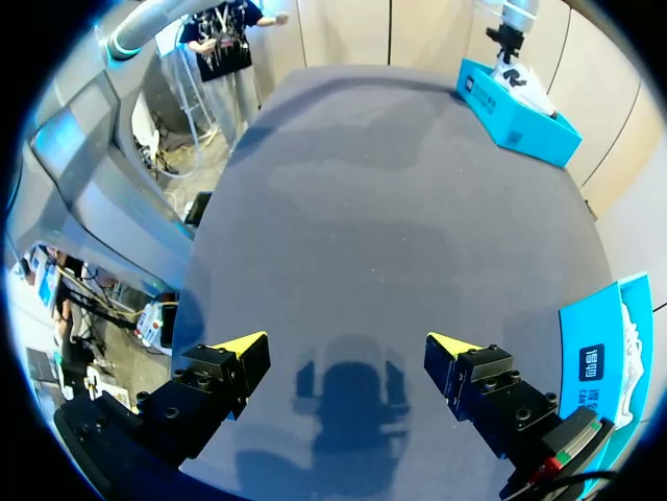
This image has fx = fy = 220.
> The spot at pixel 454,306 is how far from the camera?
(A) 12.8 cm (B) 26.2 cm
(B)
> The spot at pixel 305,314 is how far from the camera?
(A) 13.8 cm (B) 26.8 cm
(B)
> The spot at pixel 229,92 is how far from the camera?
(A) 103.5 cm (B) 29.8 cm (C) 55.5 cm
(A)
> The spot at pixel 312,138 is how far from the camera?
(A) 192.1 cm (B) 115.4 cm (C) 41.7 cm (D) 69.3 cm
(C)
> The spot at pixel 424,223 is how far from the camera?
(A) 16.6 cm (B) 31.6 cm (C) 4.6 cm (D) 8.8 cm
(B)
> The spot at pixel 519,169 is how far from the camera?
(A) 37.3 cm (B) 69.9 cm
(A)
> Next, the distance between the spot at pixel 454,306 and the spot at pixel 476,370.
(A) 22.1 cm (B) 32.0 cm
(A)
